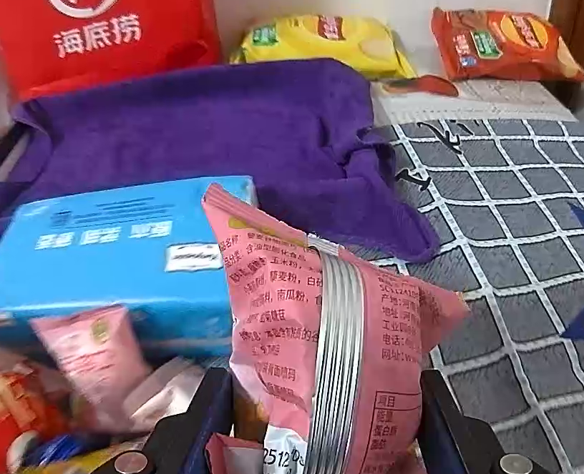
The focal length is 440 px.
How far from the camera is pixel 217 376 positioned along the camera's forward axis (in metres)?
0.105

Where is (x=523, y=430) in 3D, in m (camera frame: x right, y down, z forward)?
(0.110, 0.091, 0.175)

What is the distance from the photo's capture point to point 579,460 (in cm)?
15.7

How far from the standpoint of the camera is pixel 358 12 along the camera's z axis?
49.4cm

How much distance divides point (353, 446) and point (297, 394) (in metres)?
0.016

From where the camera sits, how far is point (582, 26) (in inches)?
17.99

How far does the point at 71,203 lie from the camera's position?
0.230m

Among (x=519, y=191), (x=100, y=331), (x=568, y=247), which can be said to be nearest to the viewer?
(x=100, y=331)

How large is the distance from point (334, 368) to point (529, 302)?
0.197 meters

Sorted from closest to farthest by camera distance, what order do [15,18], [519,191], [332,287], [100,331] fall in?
[332,287], [100,331], [519,191], [15,18]

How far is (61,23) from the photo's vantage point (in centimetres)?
36.2

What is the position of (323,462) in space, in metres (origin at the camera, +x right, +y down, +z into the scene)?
(0.006, 0.045, 0.080)

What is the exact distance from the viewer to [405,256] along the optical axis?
260 millimetres

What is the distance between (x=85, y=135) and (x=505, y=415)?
16.46 inches

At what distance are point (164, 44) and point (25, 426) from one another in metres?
0.364

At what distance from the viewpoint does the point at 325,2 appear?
19.04 inches

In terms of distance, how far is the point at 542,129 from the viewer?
14.00 inches

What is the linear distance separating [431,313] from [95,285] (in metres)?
0.153

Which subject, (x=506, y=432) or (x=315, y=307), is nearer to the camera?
(x=315, y=307)

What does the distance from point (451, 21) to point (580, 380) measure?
0.436 m

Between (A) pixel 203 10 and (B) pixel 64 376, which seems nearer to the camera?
(B) pixel 64 376

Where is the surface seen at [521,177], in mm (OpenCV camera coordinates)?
(180, -50, 313)

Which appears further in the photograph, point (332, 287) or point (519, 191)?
point (519, 191)
